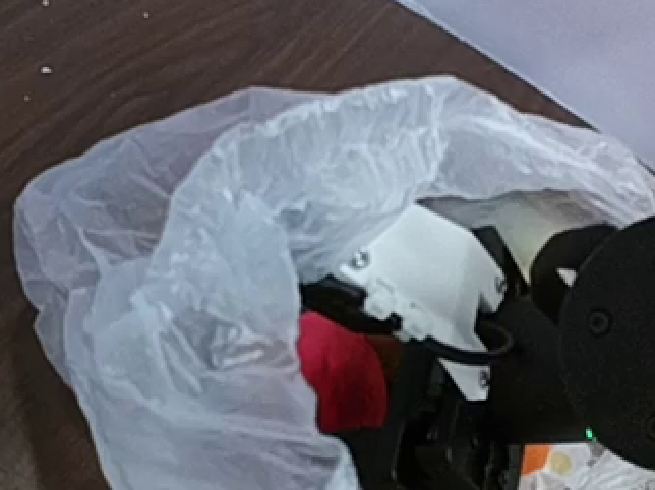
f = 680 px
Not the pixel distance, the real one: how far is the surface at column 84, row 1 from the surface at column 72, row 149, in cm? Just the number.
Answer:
17.1
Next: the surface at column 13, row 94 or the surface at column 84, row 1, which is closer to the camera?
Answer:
surface at column 13, row 94
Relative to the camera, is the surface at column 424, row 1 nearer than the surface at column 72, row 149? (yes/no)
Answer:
no
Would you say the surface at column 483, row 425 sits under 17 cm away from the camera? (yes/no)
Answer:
no
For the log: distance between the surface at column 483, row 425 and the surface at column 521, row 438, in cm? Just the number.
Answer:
1.5
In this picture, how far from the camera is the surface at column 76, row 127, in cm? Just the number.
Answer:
42.4
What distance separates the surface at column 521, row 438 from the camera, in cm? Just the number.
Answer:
22.6
